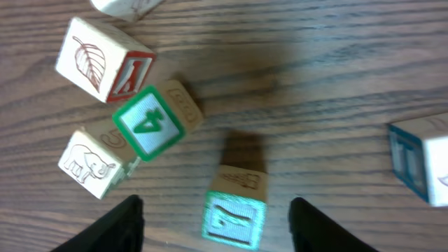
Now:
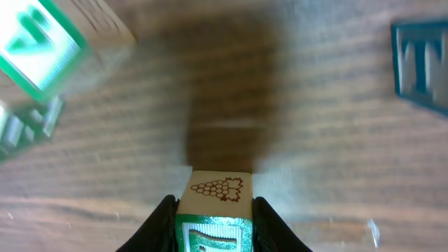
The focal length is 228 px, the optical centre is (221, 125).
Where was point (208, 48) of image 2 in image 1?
[255, 128]
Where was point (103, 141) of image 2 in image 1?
[167, 184]
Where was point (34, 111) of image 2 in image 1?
[130, 163]
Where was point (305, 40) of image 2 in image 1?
[324, 129]
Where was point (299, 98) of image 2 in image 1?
[319, 168]
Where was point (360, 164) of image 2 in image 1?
[366, 222]
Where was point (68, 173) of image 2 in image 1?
hidden
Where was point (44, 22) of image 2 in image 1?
[161, 117]
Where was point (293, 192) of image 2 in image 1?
hidden
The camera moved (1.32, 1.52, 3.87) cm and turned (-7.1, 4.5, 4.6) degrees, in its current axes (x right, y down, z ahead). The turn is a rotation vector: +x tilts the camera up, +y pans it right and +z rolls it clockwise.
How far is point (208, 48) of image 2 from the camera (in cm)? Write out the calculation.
In image 1: (255, 128)
Lens distortion: small
With the camera's turn undone = (255, 128) rotated by (7.1, -4.5, -4.6) degrees = (236, 98)
Disparity in y = 98 - 48 = 50 px
Pixels from centre = 98 - 125 = -27 px
Depth = (focal length · move down - pixels from centre · move ahead) / disparity = (228 · 1.52 - (-27) · 3.87) / 50 = (346.56 - (-104.49)) / 50 = 451.05 / 50 = 9.0 cm
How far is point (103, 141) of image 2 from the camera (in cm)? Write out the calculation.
In image 1: (167, 184)
Lens distortion: small
With the camera's turn undone = (167, 184) rotated by (7.1, -4.5, -4.6) degrees = (153, 160)
Disparity in x = 153 - 103 = 50 px
Pixels from centre = 153 - 221 = -68 px
Depth = (focal length · move right - pixels from centre · move ahead) / disparity = (228 · 1.32 - (-68) · 3.87) / 50 = (300.96 - (-263.16)) / 50 = 564.12 / 50 = 11.3 cm
